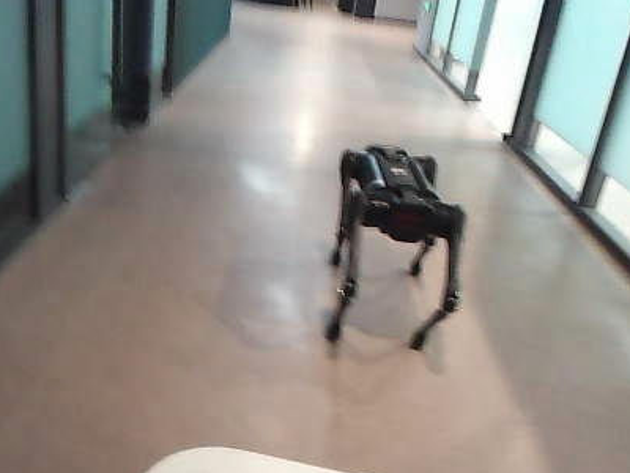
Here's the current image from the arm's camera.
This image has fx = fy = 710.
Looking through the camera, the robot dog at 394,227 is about 2.0 m away.
